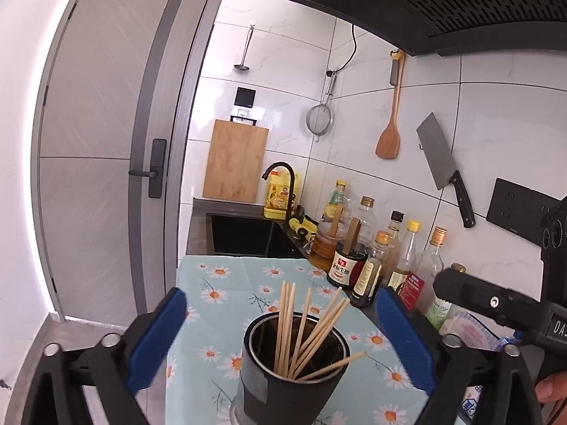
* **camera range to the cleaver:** 49.0cm
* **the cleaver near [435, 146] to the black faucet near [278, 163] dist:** 62.6cm
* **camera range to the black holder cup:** 18.8cm
